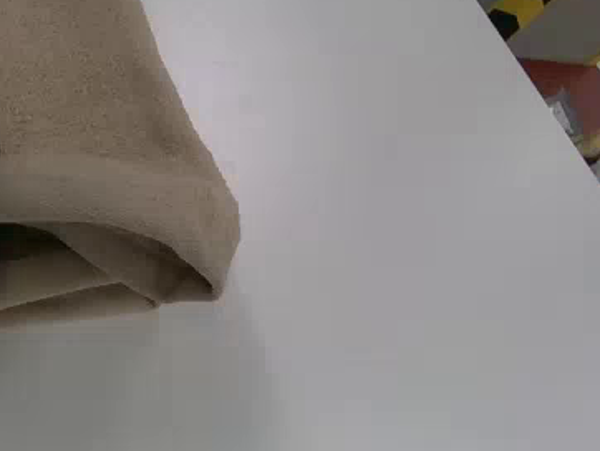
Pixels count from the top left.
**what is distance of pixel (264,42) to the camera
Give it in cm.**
That's 38.4 cm.

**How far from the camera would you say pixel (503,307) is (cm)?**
Pixel (503,307) sits about 36.7 cm away.

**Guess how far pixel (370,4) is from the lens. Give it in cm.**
I'd say 47.1 cm.

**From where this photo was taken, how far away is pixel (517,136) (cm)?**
Approximately 47.5 cm.

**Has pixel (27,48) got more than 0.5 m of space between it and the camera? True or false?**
false

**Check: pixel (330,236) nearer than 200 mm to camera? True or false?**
false

